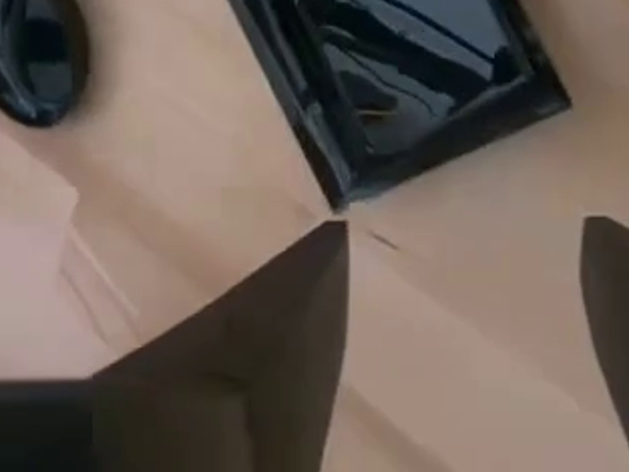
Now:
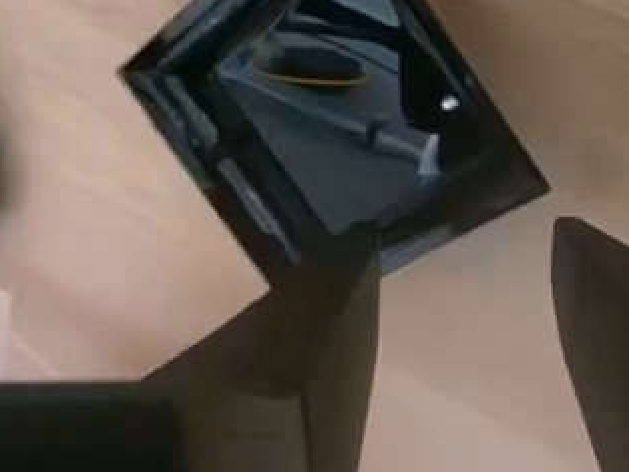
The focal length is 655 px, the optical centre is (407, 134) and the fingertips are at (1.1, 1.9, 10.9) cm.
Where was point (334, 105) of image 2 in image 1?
[400, 27]
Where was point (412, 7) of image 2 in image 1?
out of view
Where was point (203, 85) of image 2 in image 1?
[289, 4]
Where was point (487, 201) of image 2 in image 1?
[518, 114]
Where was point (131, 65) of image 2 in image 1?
out of view
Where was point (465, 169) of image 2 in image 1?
[501, 81]
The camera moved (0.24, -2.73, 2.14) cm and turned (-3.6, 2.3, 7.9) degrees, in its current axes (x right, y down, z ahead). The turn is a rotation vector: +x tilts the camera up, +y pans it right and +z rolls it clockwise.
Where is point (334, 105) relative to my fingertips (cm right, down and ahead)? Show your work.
Match in image 1: (400, 27)
Lens distortion: small
With the camera's turn undone = (400, 27) rotated by (3.6, -2.3, -7.9) degrees = (356, -12)
Shift in y = -12 - 105 = -117 px
Pixels from centre = -12 - 134 = -146 px
Depth = (focal length * move down - pixels from centre * move ahead) / shift = (655 * (-2.73) - (-146) * 2.14) / (-117) = (-1788.15 - (-312.44)) / (-117) = -1475.71 / (-117) = 12.6 cm
Right of the camera = (x - centre x) * depth / focal length = (334 - 407) * 12.6 / 655 = -1.4 cm
Down from the camera = (y - centre y) * depth / focal length = (105 - 134) * 12.6 / 655 = -0.6 cm
From the fingertips = (right, down, depth) - fingertips = (-1.4, -0.6, 12.6) - (1.1, 1.9, 10.9) = (-2.5, -2.5, 1.7) cm
Would closing now pinch that exact spot? no
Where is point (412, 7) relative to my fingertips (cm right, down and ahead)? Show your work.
Match in image 1: out of view, so can't triangulate
Estimated depth ≈ 11.6 cm
Right of the camera = (x - centre x) * depth / focal length = (412 - 407) * 11.6 / 655 = 0.1 cm
Down from the camera = (y - centre y) * depth / focal length = (7 - 134) * 11.6 / 655 = -2.2 cm
From the fingertips = (right, down, depth) - fingertips = (0.1, -2.2, 11.6) - (1.1, 1.9, 10.9) = (-1.0, -4.1, 0.7) cm
Would closing now pinch that exact spot? no
